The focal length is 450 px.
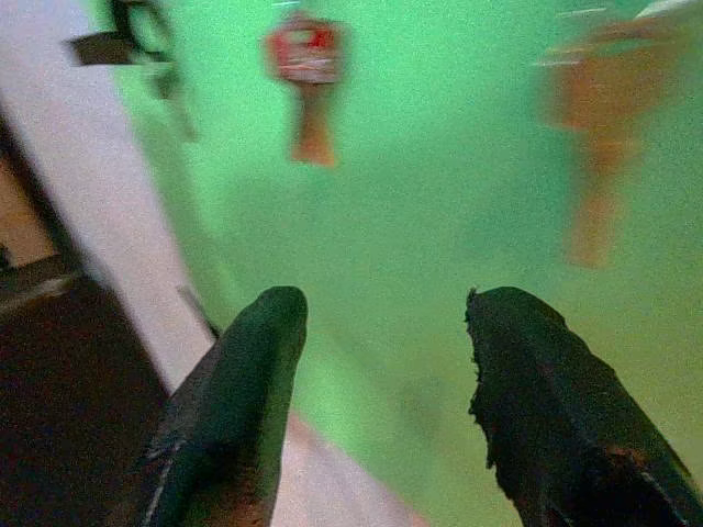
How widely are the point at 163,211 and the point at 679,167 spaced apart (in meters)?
0.294

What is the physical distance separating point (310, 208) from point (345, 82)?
5.5 cm

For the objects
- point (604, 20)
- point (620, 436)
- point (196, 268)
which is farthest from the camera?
point (196, 268)

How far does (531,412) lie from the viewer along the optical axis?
71mm

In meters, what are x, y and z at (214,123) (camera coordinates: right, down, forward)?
(-0.060, -0.060, 0.196)

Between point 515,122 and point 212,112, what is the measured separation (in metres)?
0.138

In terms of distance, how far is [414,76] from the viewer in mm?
115

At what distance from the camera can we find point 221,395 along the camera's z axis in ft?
0.213

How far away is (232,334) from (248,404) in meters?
0.018

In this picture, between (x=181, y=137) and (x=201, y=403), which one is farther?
(x=181, y=137)

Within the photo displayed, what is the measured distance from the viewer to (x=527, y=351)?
0.074 metres

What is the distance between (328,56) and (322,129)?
24mm

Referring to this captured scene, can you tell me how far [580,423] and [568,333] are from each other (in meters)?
0.021

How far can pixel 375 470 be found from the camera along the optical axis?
0.261 meters

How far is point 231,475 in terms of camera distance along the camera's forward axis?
6.1 centimetres

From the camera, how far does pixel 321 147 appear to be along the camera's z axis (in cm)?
15.2

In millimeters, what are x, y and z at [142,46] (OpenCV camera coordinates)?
(-92, -93, 195)

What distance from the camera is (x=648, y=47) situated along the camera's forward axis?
7.8 cm

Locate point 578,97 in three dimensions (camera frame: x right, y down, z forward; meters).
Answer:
(0.045, -0.032, 0.088)

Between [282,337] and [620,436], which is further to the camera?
[282,337]

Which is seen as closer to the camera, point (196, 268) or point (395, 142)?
point (395, 142)

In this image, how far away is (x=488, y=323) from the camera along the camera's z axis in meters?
0.089

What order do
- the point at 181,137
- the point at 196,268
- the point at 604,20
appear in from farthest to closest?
the point at 196,268 → the point at 181,137 → the point at 604,20
